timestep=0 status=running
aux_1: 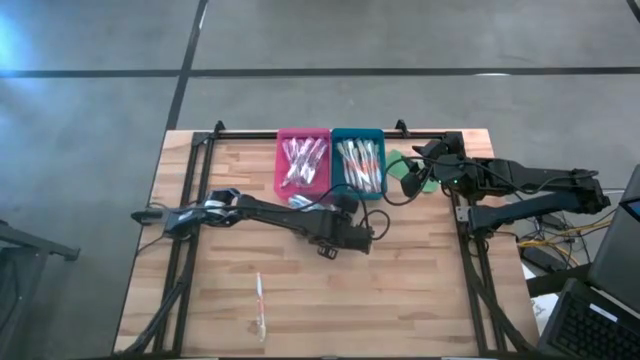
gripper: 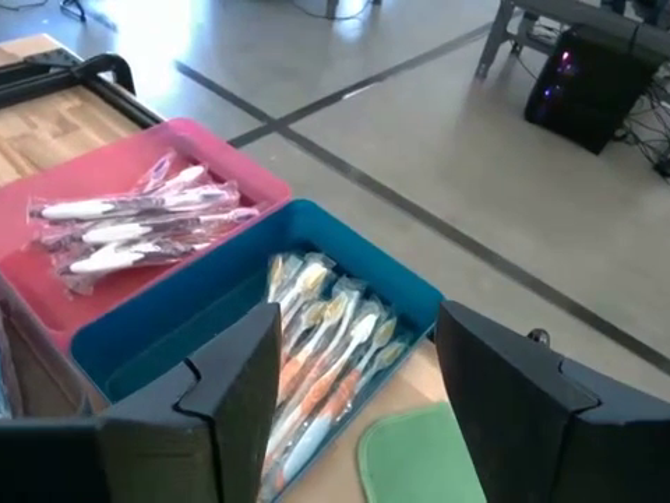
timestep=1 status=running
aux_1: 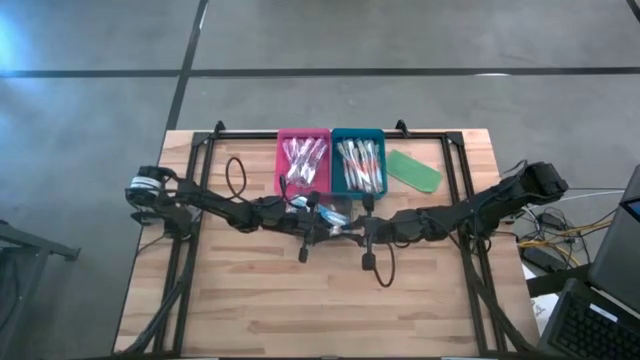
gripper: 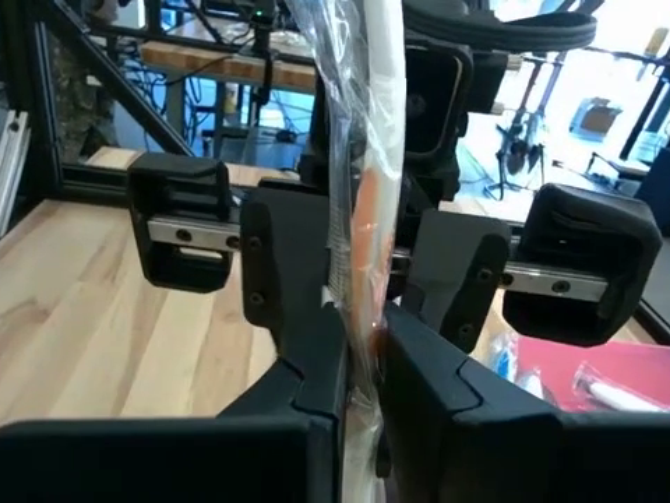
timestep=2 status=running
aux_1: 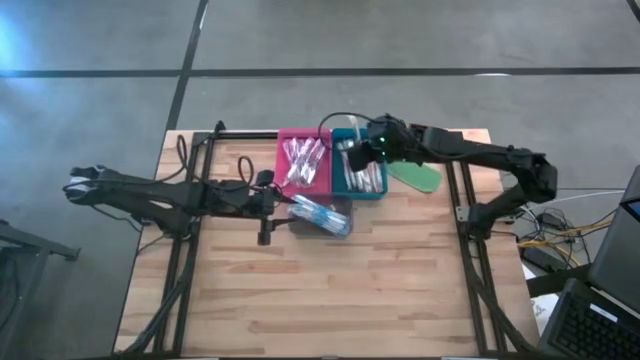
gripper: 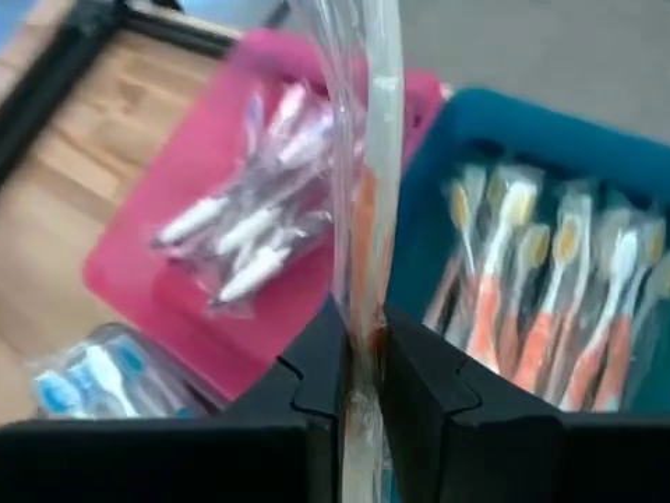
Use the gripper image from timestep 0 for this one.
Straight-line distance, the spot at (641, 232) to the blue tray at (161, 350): 2.3 m.
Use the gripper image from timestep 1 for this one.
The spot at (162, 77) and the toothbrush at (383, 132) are 1.6 m apart.
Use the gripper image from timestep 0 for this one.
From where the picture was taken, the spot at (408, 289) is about 0.4 m away.
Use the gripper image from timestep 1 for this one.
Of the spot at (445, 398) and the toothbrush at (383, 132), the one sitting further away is the toothbrush at (383, 132).
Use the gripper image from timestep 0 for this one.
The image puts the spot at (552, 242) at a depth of 1.9 m.
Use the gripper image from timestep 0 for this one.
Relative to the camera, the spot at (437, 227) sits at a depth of 1.9 m.
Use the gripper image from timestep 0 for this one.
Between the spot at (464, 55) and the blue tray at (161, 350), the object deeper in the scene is the spot at (464, 55).
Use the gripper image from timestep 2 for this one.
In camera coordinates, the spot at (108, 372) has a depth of 0.3 m.
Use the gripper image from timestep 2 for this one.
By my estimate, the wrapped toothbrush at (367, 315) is 0.1 m from the camera.
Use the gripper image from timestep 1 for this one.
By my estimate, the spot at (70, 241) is 0.5 m from the camera.
